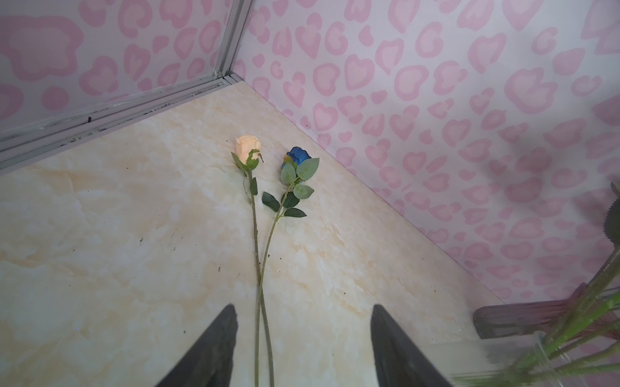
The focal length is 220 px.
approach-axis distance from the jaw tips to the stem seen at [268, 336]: 10.6 centimetres.
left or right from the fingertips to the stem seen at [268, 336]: Left.
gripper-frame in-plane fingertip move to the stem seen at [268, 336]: Left: 4.0 centimetres and down: 18.2 centimetres.
